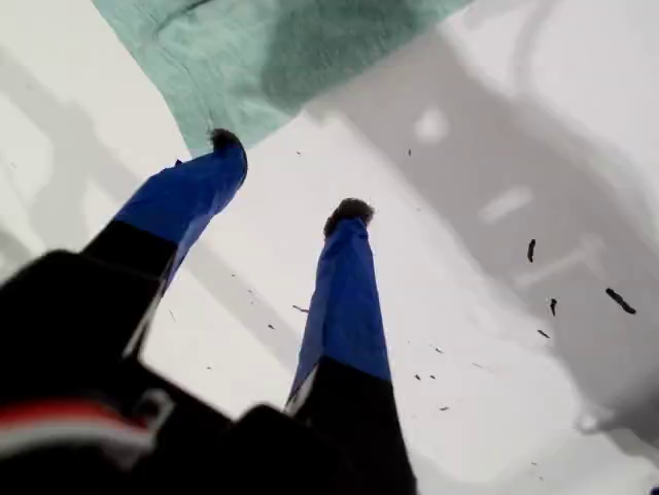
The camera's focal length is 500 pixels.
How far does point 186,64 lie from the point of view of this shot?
0.210 m
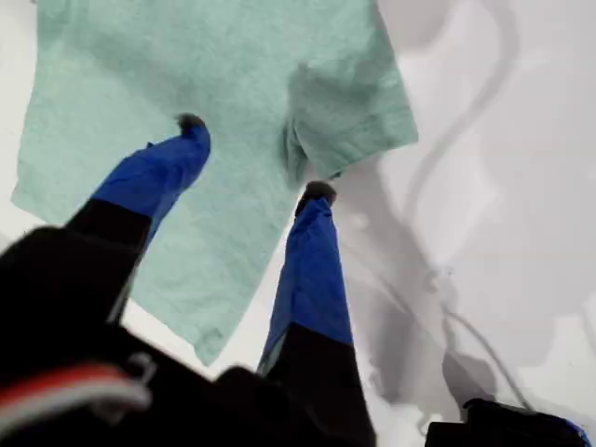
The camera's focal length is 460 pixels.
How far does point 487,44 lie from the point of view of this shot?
0.259 m
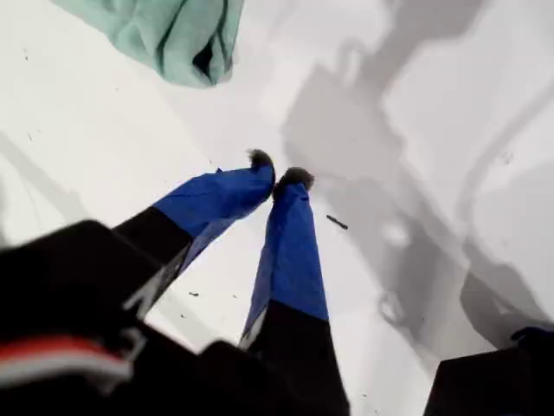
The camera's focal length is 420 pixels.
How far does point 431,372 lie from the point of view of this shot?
0.255 m
